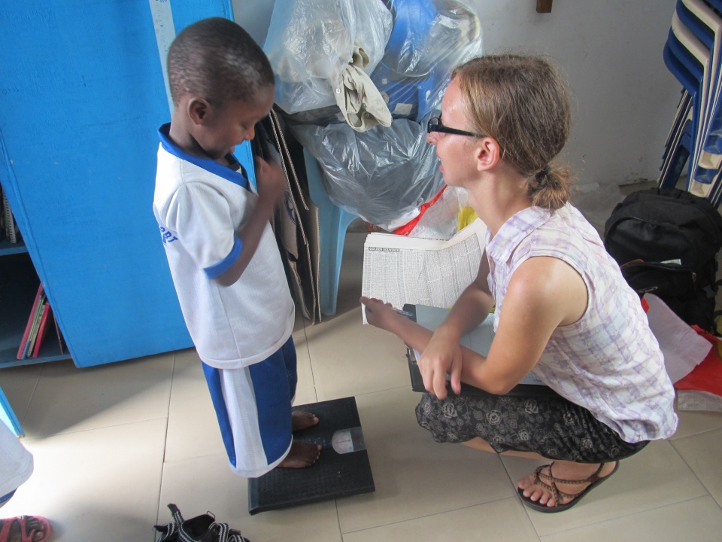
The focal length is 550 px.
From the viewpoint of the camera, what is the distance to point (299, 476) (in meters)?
1.33

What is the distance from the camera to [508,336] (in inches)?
36.4

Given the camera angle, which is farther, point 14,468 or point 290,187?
point 290,187

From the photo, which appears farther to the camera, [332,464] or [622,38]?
[622,38]

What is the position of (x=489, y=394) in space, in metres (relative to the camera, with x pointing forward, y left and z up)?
(1.17, -0.27, -0.26)

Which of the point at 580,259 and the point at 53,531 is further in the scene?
the point at 53,531

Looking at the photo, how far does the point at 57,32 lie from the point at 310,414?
3.53 feet

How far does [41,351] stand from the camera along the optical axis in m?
1.69

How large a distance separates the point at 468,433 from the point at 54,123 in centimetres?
119

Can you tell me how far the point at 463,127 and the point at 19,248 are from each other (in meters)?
1.25

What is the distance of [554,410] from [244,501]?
2.46ft

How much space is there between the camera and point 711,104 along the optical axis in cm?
160

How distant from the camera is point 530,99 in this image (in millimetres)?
884

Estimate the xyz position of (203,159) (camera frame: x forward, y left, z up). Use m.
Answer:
(0.87, 0.25, 0.17)

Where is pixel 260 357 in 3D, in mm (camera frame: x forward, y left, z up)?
(1052, 192, -166)

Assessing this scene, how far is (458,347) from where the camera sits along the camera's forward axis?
107 cm

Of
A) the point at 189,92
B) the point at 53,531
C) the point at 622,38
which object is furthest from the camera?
the point at 622,38

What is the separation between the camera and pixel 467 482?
1.33 metres

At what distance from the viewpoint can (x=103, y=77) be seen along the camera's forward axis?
126 centimetres

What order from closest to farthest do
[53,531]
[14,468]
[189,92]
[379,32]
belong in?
[189,92] < [14,468] < [53,531] < [379,32]

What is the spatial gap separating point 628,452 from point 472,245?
0.74 meters

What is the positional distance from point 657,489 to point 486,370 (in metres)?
0.65

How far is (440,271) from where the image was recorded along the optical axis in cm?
166
